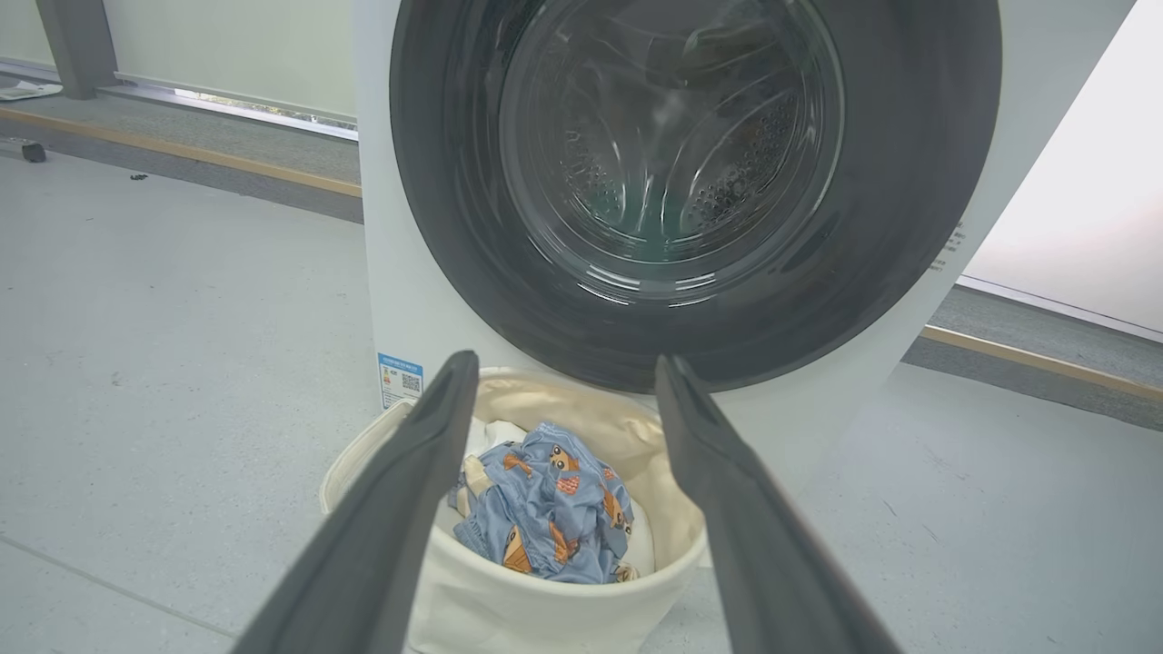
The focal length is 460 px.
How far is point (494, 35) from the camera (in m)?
0.389
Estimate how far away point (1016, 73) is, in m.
0.314
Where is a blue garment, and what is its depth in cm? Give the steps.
Location: (547, 523)
Opposite edges: (489, 481), (629, 531)
Size in pixels = √((629 - 489)² + (531 - 481)²) = 149 px
Physical size ≈ 13.7 cm
Distance from the camera = focal length × physical size / size in pixels = 460 × 13.7 / 149 = 42.3 cm
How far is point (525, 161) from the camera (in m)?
0.463
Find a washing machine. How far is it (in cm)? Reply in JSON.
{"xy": [700, 180], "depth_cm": 44.9}
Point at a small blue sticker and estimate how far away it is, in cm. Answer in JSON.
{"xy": [402, 375], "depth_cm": 62.3}
